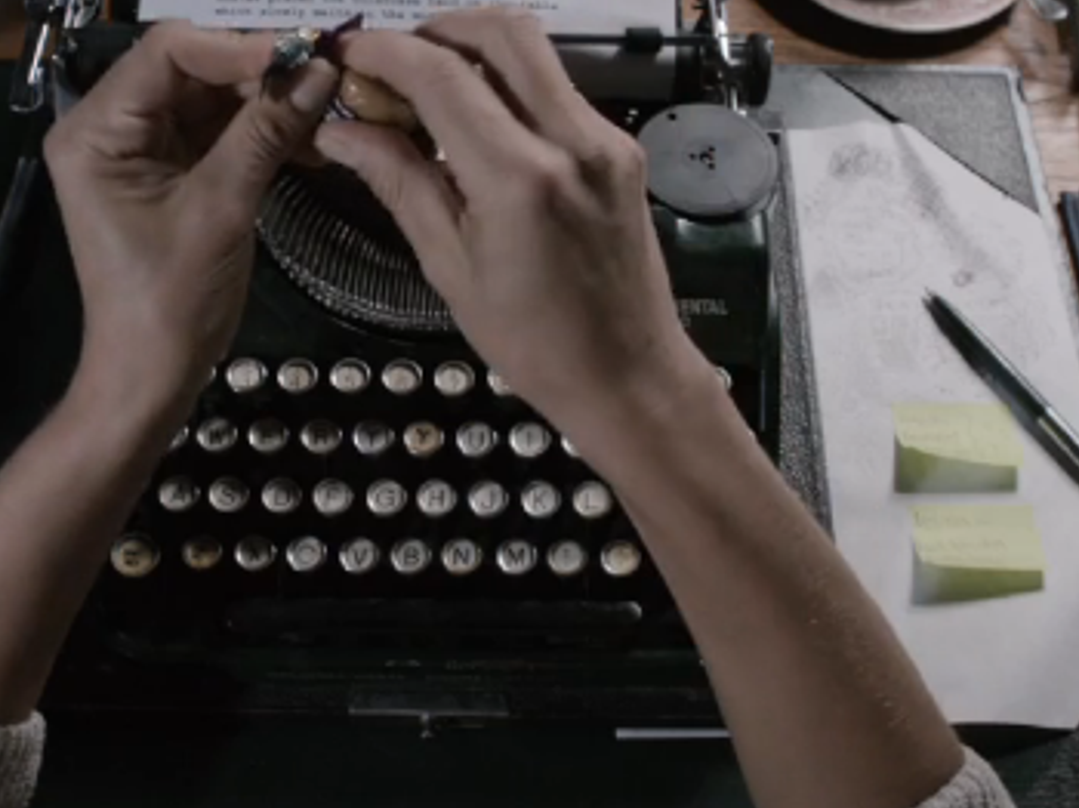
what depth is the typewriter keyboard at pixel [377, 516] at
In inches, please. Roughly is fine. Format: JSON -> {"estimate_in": 26}
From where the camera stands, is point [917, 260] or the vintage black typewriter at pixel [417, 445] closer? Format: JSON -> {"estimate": "vintage black typewriter at pixel [417, 445]"}
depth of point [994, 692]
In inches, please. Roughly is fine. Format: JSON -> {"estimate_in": 26}
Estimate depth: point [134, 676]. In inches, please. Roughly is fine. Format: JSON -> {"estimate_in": 26}
